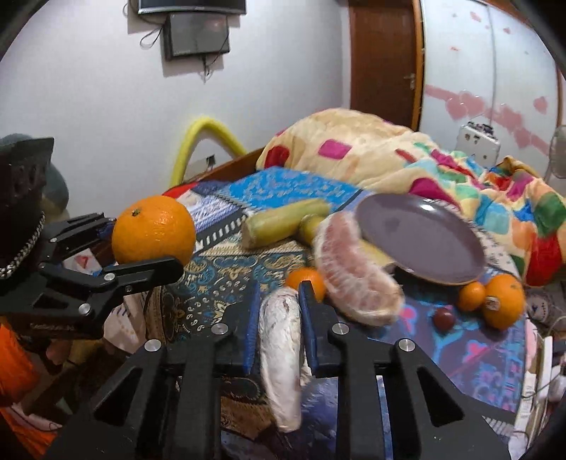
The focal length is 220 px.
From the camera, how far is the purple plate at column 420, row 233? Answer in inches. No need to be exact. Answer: Approximately 10 in
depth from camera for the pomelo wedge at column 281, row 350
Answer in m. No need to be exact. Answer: Approximately 0.08 m
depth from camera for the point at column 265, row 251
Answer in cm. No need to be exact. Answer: Approximately 24 cm
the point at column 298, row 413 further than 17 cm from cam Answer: Nope
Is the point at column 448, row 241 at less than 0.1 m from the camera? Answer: Nope
